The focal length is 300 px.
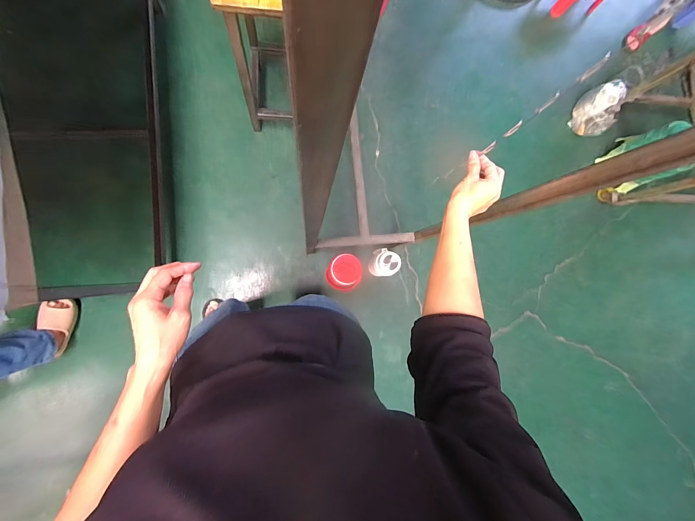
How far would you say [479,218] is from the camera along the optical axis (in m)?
0.620

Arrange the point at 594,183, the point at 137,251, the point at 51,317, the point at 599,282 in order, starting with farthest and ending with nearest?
the point at 599,282 → the point at 137,251 → the point at 51,317 → the point at 594,183

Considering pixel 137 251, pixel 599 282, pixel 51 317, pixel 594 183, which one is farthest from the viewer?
pixel 599 282

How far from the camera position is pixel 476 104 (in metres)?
1.473

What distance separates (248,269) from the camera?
126.0 centimetres

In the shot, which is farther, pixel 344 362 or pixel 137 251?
pixel 137 251

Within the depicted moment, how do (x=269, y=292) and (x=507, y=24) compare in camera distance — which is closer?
(x=269, y=292)

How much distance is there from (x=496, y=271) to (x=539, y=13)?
4.441 ft

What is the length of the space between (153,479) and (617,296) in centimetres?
199.1

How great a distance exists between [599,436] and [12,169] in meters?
2.356

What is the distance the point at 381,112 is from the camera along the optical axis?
4.527ft

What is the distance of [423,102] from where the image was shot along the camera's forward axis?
1385 mm

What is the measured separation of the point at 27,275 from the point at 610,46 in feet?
8.565

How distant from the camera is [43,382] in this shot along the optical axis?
1148 millimetres

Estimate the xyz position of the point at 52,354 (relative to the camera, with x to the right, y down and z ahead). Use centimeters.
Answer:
(-102.9, 32.6, 105.4)

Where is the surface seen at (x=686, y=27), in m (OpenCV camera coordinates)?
(1.760, -1.211, 1.570)

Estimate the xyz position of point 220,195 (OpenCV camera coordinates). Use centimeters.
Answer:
(-53.1, -27.3, 126.9)

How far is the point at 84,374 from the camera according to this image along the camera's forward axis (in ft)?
3.914

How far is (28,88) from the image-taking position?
1.137 meters

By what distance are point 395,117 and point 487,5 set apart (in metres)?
0.795

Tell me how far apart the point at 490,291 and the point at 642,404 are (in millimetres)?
878

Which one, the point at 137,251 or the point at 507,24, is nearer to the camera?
the point at 137,251

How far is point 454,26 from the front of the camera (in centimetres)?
147.7
